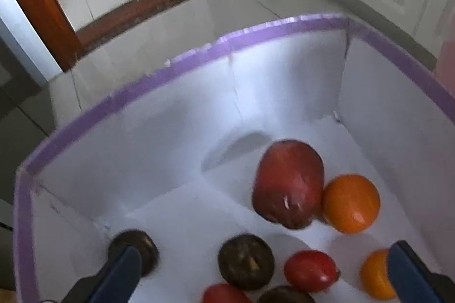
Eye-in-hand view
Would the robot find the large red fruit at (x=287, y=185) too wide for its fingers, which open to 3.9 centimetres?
Yes
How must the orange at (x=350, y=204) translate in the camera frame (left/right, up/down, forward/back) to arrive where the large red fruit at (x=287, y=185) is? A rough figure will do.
Left: 5 centimetres; up: 1 centimetre; forward: 0 centimetres
